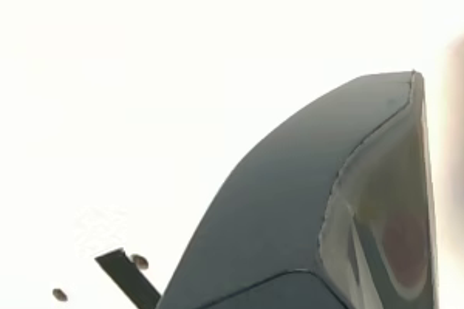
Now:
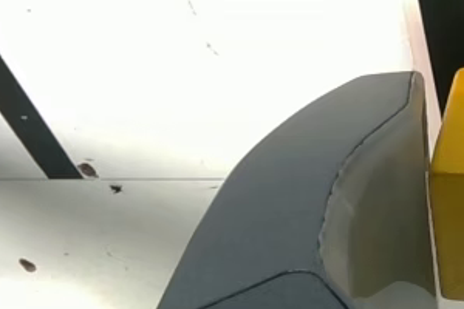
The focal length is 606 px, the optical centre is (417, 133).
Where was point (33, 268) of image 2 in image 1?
out of view
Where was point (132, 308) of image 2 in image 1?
out of view
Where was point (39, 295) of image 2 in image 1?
out of view
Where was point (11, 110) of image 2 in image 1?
out of view
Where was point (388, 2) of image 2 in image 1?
out of view
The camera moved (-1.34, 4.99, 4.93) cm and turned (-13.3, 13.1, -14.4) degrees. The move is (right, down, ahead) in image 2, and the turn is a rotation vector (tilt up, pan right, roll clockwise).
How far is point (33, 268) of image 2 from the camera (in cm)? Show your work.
In image 1: out of view, so can't triangulate
Estimated depth ≈ 32.5 cm
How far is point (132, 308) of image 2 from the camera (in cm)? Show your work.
In image 1: out of view, so can't triangulate
Estimated depth ≈ 33.0 cm
